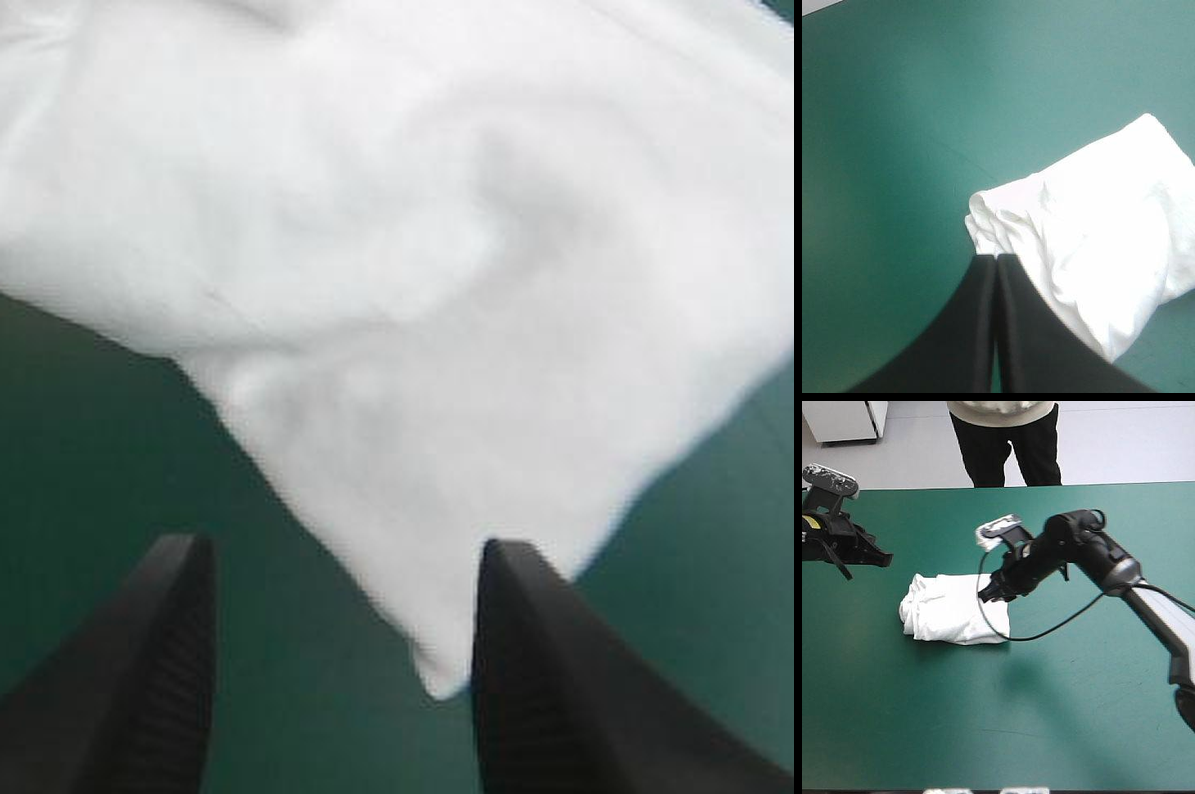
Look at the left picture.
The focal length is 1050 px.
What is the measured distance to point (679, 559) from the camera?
0.859 ft

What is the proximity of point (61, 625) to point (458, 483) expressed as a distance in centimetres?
11.9

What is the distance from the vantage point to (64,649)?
9.2cm

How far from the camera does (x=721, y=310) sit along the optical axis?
10.23 inches

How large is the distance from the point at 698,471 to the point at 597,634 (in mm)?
171

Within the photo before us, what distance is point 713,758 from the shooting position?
8.0 centimetres

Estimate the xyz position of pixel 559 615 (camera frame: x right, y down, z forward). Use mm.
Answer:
(15, 20, 101)

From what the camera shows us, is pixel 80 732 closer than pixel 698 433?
Yes

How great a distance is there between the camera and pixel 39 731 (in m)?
0.079

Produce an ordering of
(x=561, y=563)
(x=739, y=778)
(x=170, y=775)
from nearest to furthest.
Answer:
1. (x=739, y=778)
2. (x=170, y=775)
3. (x=561, y=563)

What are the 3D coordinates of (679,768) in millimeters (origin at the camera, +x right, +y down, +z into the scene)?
(20, 26, 78)

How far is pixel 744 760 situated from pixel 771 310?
7.39 inches

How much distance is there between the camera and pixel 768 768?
0.260ft

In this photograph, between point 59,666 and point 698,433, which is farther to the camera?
point 698,433

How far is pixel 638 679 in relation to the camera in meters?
0.091

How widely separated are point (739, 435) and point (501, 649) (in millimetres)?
169

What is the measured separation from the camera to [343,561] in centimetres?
27.0

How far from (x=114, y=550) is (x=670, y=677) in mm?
147

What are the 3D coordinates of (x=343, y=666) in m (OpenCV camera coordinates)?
(-0.014, 0.069, 0.276)

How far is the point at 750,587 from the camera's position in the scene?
0.256m

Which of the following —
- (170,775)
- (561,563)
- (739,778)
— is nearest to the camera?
(739,778)

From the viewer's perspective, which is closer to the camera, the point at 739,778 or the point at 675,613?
the point at 739,778

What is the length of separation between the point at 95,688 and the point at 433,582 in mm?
180
